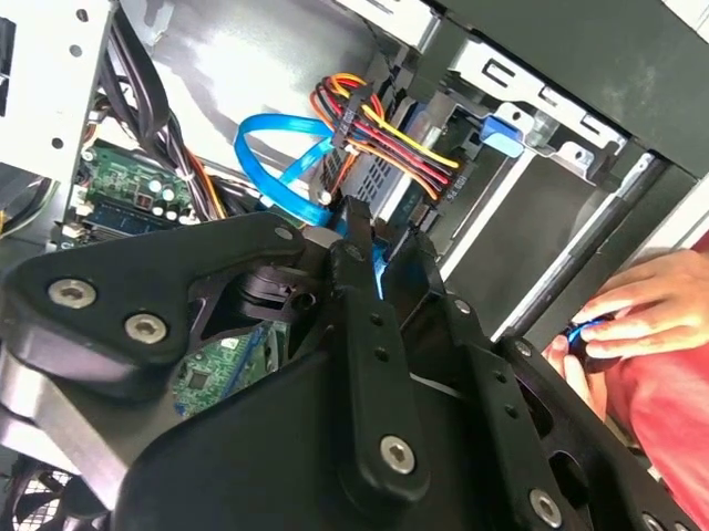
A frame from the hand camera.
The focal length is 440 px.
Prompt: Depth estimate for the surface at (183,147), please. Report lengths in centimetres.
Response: Roughly 23.4 centimetres.

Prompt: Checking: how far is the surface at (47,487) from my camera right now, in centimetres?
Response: Roughly 32.7 centimetres.

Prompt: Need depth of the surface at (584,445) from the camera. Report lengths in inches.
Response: Roughly 3.6 inches.

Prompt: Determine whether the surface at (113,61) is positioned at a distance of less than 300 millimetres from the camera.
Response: Yes.

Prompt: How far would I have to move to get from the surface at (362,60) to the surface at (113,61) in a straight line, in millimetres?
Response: Roughly 171 millimetres.

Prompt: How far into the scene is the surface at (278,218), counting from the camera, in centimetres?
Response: Roughly 11.6 centimetres.

